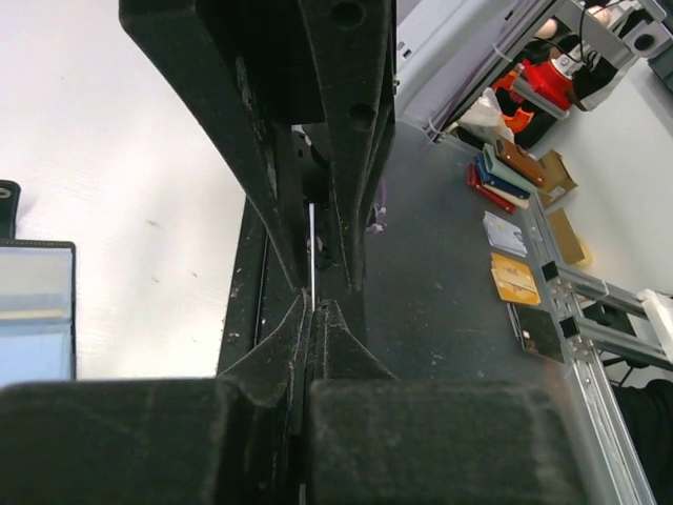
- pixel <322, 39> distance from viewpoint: 0.10m
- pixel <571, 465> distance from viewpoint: 0.03m
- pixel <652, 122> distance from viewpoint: 2.13m
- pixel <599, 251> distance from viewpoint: 2.22m
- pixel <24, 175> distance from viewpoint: 0.36m
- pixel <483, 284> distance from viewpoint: 0.62m
